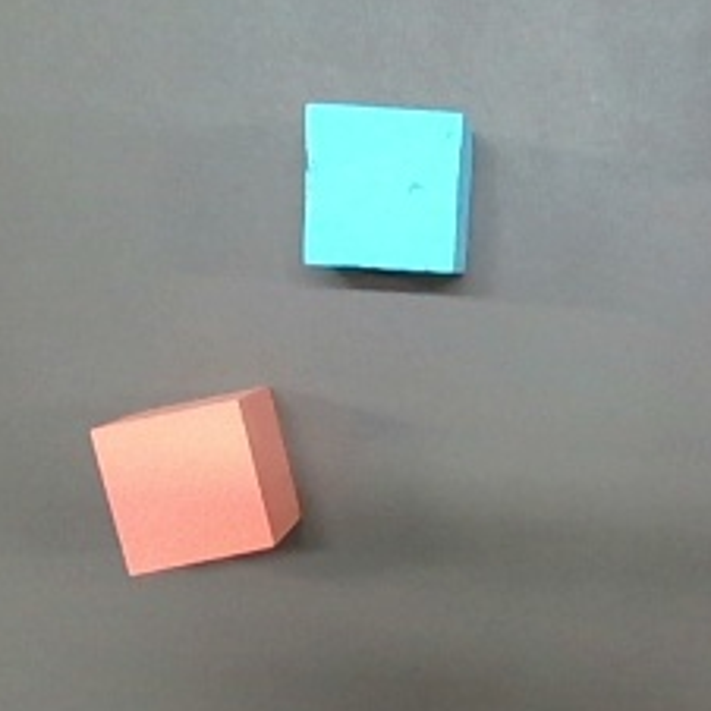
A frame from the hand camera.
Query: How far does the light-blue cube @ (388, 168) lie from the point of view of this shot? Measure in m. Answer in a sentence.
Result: Measured from the camera, the light-blue cube @ (388, 168) is 0.452m away.
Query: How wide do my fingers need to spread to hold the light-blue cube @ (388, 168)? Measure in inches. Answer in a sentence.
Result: The true width of the light-blue cube @ (388, 168) is 2.4in.
